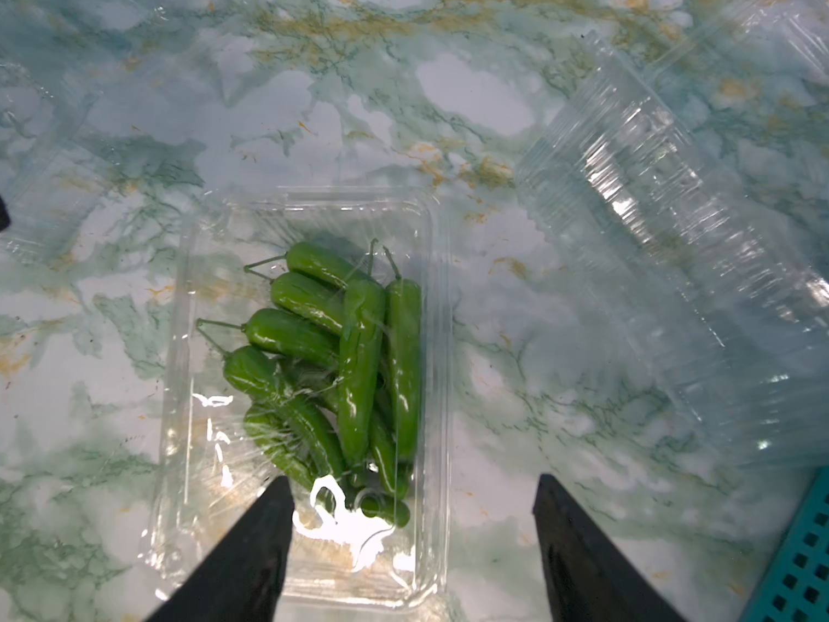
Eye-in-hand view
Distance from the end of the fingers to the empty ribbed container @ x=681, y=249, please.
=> Estimated at 22.5 centimetres.
